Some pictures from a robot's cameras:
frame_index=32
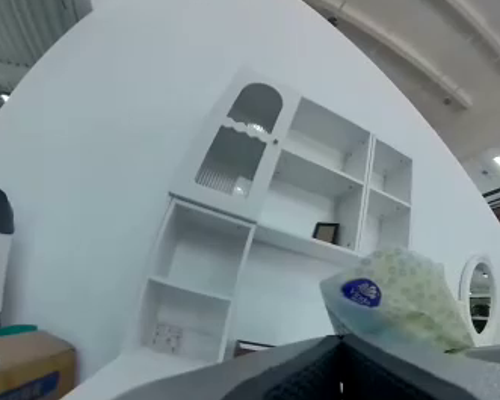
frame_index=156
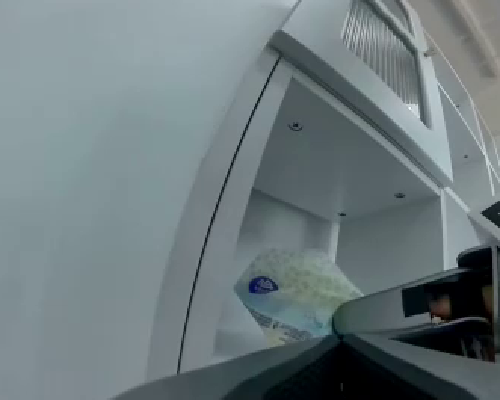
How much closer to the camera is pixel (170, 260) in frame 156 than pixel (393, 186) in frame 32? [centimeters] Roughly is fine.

93 cm

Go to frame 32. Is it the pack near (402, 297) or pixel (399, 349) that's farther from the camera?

the pack near (402, 297)

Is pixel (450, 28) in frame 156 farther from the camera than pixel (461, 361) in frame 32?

yes

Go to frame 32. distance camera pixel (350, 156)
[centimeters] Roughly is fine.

110 cm

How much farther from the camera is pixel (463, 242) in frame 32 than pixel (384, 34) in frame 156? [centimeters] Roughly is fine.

85 cm

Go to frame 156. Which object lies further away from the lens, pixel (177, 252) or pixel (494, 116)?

pixel (494, 116)

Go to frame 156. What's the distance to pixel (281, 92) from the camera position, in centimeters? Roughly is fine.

17 cm

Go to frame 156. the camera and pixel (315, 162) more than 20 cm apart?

yes

